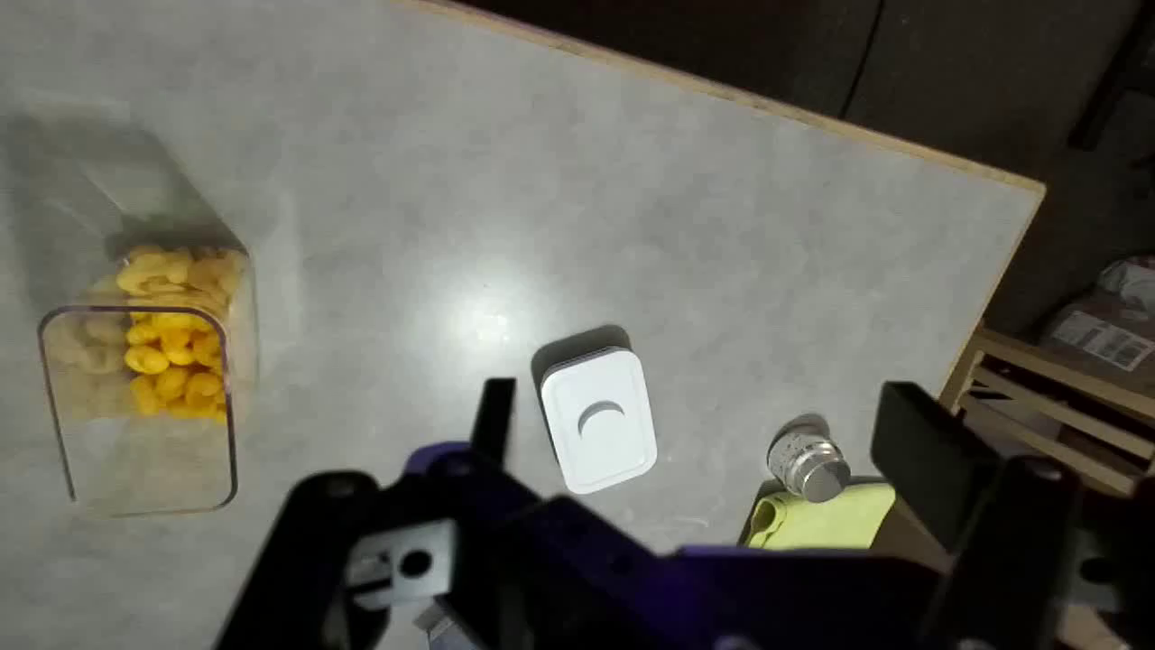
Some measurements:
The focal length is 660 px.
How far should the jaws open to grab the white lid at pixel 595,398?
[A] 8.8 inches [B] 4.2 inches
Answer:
B
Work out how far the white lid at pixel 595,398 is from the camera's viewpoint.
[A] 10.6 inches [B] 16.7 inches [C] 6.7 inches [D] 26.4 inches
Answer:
D
